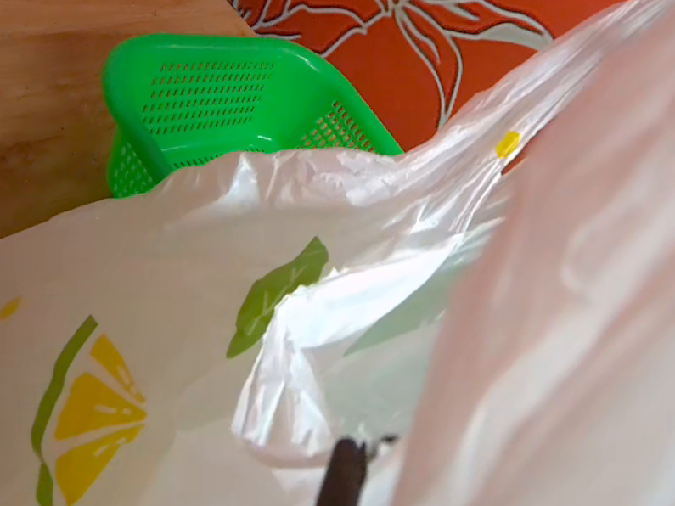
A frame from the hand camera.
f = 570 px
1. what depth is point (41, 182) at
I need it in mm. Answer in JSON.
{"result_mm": 420}
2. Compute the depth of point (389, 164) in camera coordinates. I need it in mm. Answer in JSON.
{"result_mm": 182}
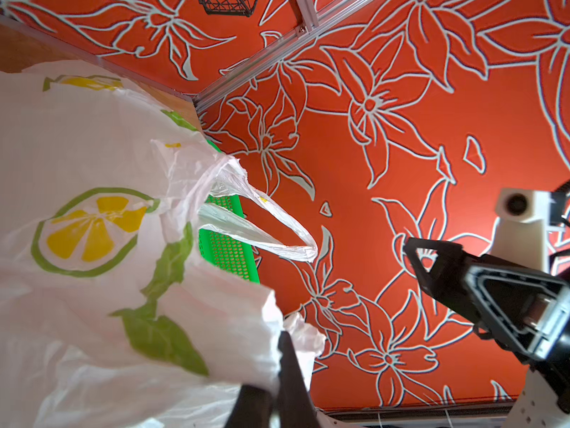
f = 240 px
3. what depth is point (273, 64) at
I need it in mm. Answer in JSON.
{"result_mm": 672}
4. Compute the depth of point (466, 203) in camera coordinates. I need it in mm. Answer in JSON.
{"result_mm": 578}
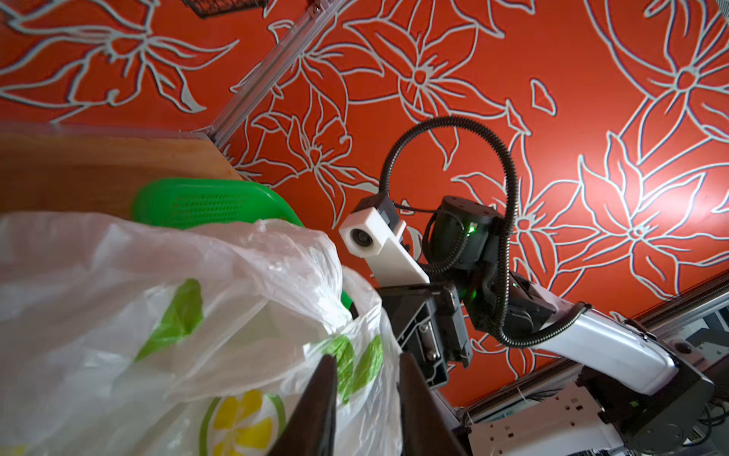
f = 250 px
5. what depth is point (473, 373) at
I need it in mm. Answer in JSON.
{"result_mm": 731}
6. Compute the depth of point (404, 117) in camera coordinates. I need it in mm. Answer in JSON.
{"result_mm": 588}
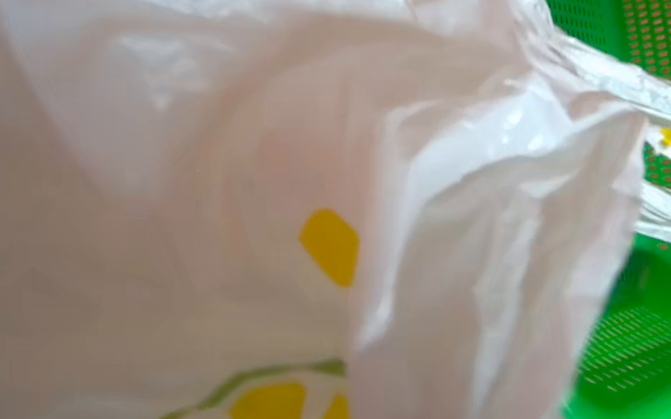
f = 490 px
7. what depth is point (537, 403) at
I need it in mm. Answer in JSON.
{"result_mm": 87}
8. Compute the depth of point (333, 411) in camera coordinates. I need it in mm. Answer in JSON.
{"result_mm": 92}
